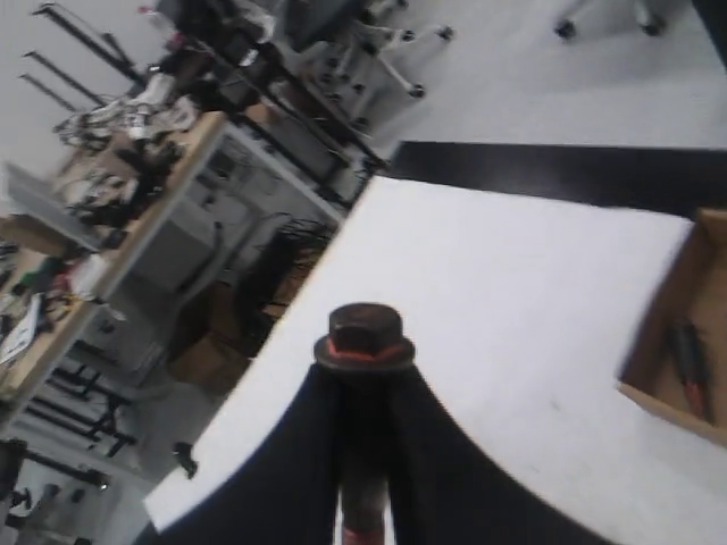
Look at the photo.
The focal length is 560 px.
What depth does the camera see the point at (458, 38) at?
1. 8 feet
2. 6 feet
1.

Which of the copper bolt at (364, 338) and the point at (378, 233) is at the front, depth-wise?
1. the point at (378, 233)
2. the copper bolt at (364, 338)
2.

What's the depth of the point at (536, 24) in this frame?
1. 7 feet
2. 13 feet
1.

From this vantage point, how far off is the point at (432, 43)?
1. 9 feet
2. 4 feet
1.

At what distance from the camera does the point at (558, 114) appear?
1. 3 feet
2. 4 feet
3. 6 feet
3.

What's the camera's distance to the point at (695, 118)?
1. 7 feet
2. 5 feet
2.

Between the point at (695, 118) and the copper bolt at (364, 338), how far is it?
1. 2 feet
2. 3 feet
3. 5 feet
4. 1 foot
3.

